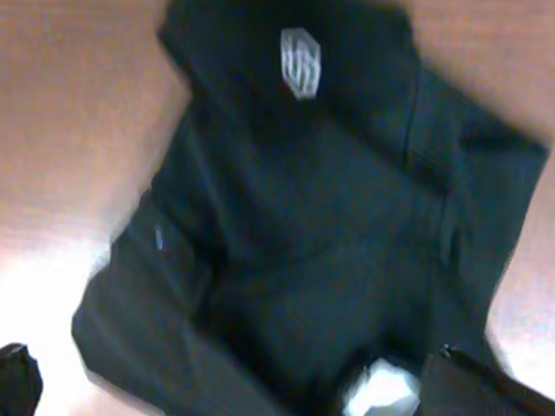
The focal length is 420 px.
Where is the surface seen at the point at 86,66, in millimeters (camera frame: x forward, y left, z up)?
(275, 131, 98)

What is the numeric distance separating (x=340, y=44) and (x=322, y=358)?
6.07 inches

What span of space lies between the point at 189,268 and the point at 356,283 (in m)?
0.081

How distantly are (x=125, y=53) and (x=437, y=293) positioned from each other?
233mm

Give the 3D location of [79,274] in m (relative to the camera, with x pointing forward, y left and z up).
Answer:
(0.297, 0.148, -0.050)

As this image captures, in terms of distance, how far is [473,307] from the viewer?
209 mm

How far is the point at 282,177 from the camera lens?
0.662 ft

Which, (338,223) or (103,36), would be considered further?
(103,36)

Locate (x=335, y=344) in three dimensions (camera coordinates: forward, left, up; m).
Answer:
(0.207, -0.028, -0.067)

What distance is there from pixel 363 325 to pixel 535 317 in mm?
85

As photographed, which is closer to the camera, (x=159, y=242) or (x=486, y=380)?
(x=486, y=380)

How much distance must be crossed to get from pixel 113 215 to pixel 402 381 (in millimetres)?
205

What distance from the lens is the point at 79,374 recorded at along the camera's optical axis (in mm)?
307

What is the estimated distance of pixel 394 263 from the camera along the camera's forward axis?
0.667 feet

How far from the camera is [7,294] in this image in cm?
32.1

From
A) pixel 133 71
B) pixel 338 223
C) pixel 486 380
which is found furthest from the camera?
pixel 133 71

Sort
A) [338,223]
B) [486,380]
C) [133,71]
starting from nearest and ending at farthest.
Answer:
1. [486,380]
2. [338,223]
3. [133,71]

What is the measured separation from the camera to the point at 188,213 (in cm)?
20.6

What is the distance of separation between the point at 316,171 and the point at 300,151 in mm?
12

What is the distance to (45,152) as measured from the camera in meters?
0.294

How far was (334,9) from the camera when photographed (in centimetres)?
21.3

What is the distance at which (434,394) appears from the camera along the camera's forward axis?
0.095 m
